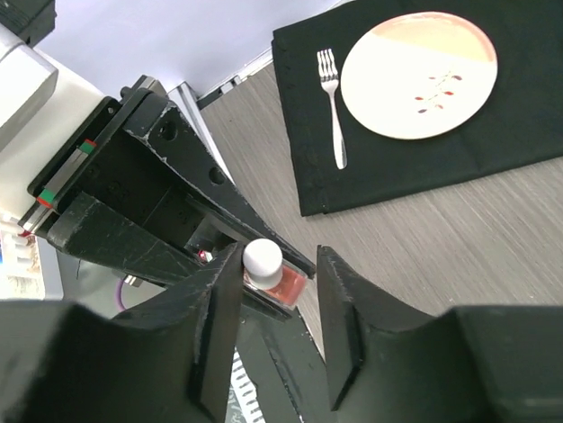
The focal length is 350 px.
nearer of the spot at [499, 292] and the spot at [318, 235]:
spot at [499, 292]
farther one between the spot at [96, 68] and the spot at [170, 141]:
spot at [96, 68]
depth at the spot at [222, 42] (centimetres):
61.4
the spot at [379, 174] depth (from camera) (centimetres):
47.9
the spot at [318, 235] → the spot at [379, 174] length (centimetres):
11.8
the spot at [163, 67] observed depth (centimetres):
60.9
